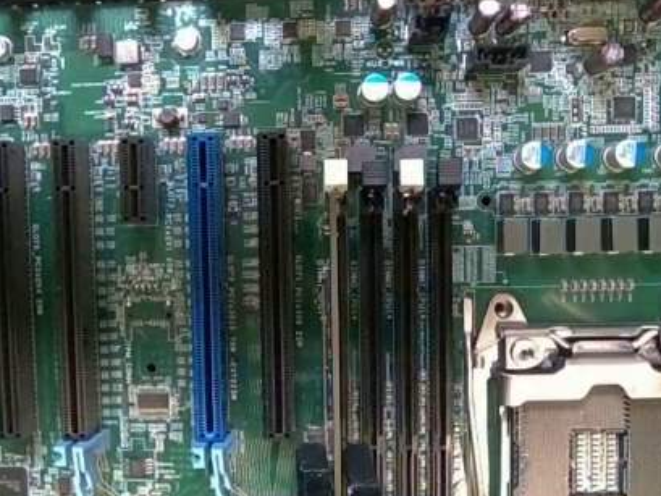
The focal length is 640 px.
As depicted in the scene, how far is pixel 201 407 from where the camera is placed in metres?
0.182

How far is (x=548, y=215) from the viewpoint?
0.638ft

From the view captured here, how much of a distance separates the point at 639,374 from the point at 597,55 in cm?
9.2

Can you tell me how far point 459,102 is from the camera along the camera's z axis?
0.639ft

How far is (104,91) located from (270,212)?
6.4cm

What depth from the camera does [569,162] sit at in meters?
0.188

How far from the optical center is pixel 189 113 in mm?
193

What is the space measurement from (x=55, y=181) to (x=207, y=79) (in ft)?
0.178

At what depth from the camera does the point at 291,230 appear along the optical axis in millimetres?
192

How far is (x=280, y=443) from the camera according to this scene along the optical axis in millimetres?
193

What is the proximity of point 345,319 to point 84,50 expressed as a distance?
0.373 ft

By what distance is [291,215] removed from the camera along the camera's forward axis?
19.2 centimetres

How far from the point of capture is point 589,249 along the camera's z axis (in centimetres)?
19.0

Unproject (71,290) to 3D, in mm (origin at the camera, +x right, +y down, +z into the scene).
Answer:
(-76, 12, 181)

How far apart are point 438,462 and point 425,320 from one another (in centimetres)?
4.3

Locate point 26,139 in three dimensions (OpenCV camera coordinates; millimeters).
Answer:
(-94, -34, 191)

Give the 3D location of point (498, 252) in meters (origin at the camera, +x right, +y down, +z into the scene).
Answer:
(0.050, 0.002, 0.193)

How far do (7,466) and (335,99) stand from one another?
0.153 m
